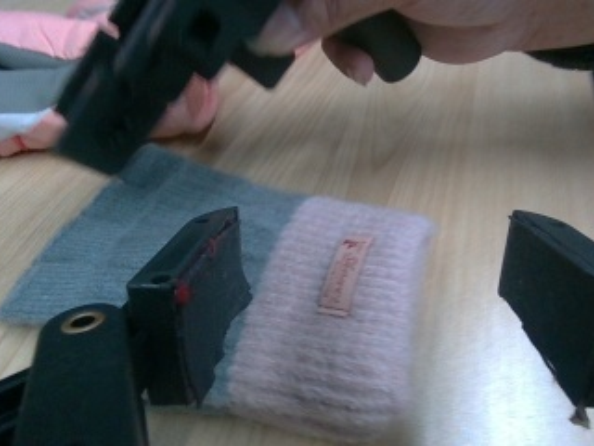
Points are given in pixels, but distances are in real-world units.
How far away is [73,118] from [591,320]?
0.158 m

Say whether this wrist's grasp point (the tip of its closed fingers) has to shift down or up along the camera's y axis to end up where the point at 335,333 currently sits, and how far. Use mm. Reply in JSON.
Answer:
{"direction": "down", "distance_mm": 33}

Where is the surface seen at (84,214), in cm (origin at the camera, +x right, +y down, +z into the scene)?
(-9.9, -0.4, 19.8)

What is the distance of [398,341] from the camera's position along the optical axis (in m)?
0.147

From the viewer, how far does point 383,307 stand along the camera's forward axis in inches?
6.07

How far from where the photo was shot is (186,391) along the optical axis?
0.073m

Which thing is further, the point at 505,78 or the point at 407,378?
the point at 505,78

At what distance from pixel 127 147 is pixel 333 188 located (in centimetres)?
10.0

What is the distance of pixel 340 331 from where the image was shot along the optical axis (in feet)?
0.481

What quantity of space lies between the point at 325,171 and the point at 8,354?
0.520 feet

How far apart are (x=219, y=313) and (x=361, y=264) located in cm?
9.1

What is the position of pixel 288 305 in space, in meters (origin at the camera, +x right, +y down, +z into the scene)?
(-0.003, 0.032, 0.156)

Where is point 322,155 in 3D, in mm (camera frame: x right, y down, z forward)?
(15, -39, 231)

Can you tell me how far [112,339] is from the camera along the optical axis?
64 millimetres

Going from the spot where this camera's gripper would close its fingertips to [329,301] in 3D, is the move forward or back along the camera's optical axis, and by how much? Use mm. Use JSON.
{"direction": "forward", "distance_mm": 42}

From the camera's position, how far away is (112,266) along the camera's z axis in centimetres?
17.7

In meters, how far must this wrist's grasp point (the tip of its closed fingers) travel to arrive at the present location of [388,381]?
0.057

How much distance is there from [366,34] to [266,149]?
9.1 centimetres

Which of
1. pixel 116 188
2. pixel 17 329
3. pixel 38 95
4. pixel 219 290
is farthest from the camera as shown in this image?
pixel 38 95

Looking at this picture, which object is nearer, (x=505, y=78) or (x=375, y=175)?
(x=375, y=175)

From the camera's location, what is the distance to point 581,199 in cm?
19.3

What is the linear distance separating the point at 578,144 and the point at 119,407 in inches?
10.37

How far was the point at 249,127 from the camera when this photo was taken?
25.5 cm

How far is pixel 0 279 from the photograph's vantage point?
0.188 meters

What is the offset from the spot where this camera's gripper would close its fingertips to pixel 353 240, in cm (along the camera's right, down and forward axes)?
(0.4, 0.0, 6.3)

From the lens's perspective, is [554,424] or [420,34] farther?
[420,34]

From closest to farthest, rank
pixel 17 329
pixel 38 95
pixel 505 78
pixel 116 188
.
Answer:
pixel 17 329 < pixel 116 188 < pixel 38 95 < pixel 505 78
